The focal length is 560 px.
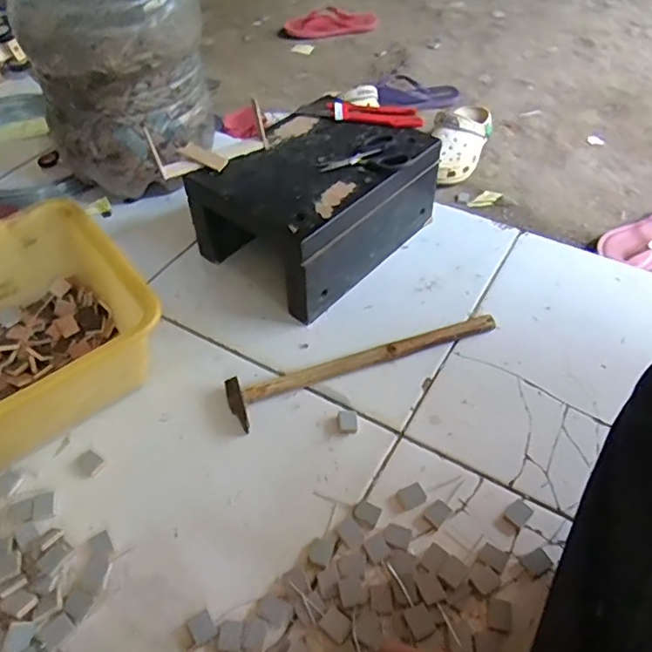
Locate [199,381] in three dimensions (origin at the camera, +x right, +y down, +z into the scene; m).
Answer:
(-0.146, 0.064, 0.650)

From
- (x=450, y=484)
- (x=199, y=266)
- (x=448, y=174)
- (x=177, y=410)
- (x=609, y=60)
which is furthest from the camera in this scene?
(x=609, y=60)

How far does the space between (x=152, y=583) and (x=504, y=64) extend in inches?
53.73

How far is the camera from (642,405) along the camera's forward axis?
0.408 metres

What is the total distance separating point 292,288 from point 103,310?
23.4cm

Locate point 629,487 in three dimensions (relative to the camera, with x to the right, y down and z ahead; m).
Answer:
(0.216, 0.115, 0.400)

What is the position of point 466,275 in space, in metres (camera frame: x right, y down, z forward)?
(0.190, -0.068, 0.759)

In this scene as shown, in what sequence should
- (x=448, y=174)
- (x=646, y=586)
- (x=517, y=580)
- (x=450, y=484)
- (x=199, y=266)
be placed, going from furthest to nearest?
(x=448, y=174) > (x=199, y=266) > (x=450, y=484) > (x=517, y=580) > (x=646, y=586)

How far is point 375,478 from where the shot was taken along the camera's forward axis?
56.5cm

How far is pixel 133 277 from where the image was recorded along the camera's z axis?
0.587m

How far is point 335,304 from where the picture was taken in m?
0.725

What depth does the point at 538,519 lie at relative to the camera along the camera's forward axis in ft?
1.768

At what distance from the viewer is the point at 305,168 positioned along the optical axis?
69.8 centimetres

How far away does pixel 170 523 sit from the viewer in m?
0.546

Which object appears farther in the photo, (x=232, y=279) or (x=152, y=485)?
(x=232, y=279)

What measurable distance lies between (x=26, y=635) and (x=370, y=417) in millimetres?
370

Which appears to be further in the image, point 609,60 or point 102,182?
point 609,60

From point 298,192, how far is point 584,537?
46.3 cm

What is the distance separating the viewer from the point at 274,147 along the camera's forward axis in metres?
0.727

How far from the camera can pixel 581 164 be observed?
109.6 centimetres

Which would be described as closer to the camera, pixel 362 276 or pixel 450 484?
pixel 450 484

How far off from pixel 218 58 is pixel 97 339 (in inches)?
51.35

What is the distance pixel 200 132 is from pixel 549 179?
64.5 centimetres
